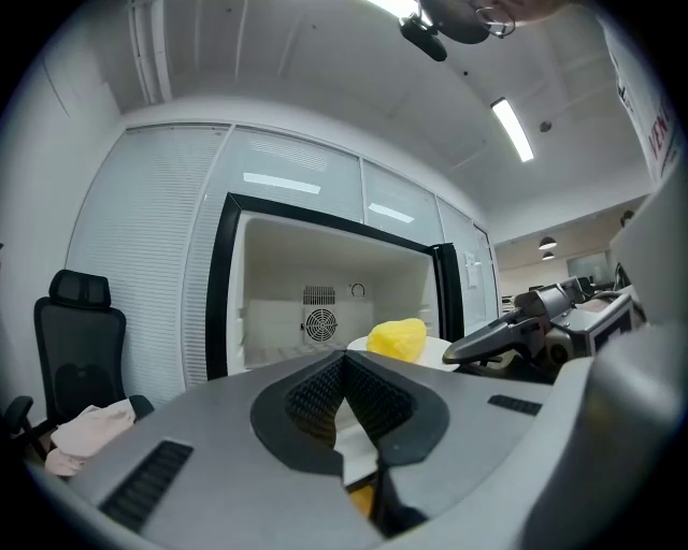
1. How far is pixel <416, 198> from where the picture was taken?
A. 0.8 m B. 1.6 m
B
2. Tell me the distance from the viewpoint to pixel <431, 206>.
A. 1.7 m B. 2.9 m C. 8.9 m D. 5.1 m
A
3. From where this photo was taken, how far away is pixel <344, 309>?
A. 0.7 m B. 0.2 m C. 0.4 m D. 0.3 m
C
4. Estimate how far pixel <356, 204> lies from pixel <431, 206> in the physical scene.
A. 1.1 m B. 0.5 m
A
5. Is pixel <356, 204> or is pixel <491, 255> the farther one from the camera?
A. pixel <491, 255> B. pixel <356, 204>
A
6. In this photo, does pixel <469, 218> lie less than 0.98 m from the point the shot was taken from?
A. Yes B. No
B
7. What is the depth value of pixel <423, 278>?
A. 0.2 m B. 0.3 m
B
